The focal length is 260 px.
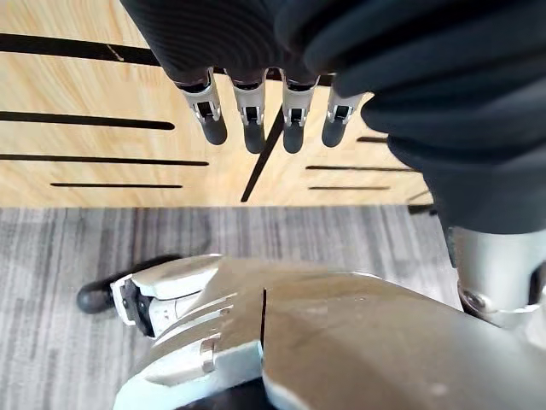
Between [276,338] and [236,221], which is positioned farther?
[236,221]

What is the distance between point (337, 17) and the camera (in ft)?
0.162

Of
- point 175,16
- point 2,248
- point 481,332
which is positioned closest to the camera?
point 175,16

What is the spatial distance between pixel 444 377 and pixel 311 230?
762 millimetres

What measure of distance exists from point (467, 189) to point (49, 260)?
2.755 feet

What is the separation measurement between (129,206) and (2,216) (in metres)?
0.283

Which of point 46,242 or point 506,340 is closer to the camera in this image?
point 506,340

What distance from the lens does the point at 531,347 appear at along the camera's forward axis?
3.55 inches

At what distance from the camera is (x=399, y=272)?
0.872 m

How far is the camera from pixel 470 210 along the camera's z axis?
0.233ft

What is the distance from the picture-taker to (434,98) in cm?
5.4

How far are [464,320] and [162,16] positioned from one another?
0.421 ft

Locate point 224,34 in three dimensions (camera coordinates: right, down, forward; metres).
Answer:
(-0.014, -0.045, 0.065)

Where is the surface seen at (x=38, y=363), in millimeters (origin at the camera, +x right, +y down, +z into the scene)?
(-538, 336, 567)

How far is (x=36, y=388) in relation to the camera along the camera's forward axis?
0.544 meters

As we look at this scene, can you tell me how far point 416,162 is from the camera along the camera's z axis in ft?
0.231

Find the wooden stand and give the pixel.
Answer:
(101,77)

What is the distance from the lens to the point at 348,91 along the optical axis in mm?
66
